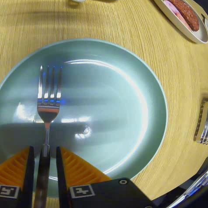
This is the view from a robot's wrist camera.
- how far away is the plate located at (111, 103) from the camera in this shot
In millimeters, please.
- 184 millimeters
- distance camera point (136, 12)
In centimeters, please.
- 21 centimeters
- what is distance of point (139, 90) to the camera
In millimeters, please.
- 193 millimeters
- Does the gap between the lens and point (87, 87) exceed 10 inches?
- No
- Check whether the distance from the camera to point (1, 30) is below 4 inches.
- No
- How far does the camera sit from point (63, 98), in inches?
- 6 inches
